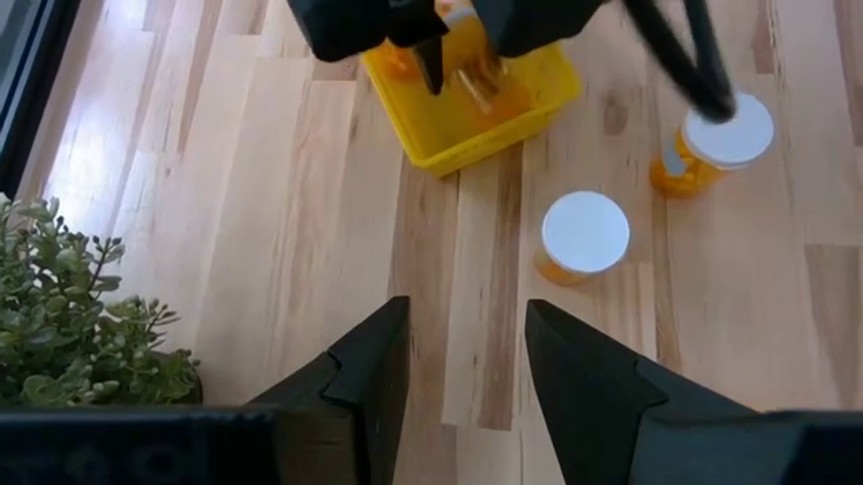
The physical width of the round white cap near (585, 227) comes out to 4.5 cm.
A straight line from the round white cap near (585, 227) to the yellow basket near (544, 72) would be 11.7 cm long.
The round white cap near (585, 227) lies at roughly 23.4 cm from the camera.
